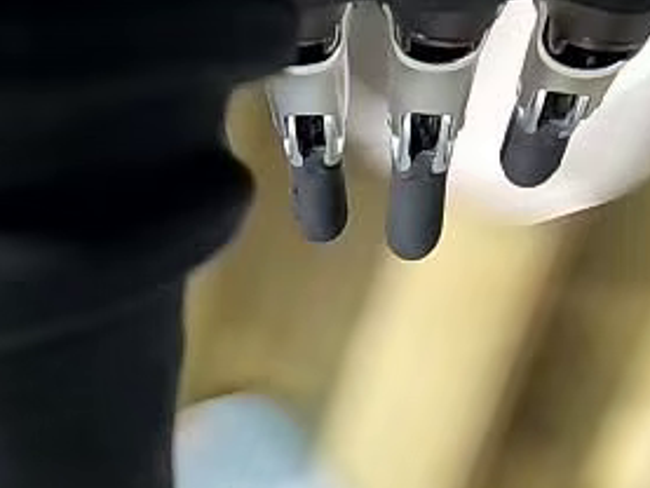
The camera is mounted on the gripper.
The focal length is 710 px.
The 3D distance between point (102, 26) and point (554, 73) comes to 0.10 m.
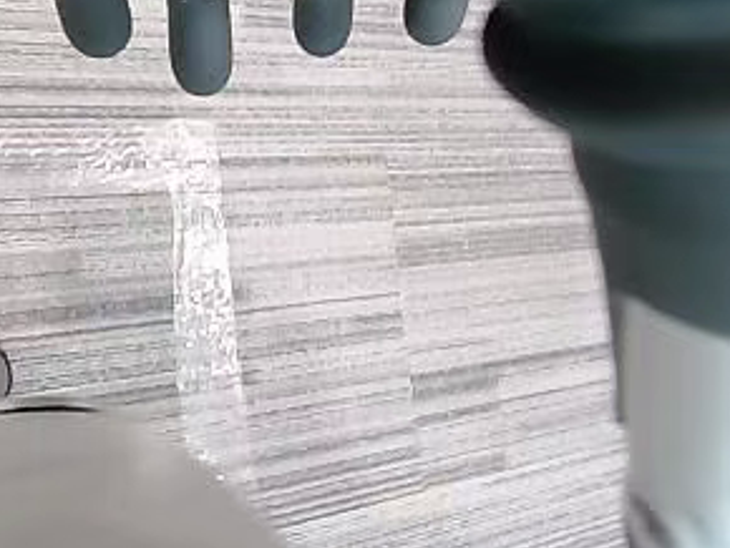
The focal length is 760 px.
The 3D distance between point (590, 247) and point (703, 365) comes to 0.72 m.
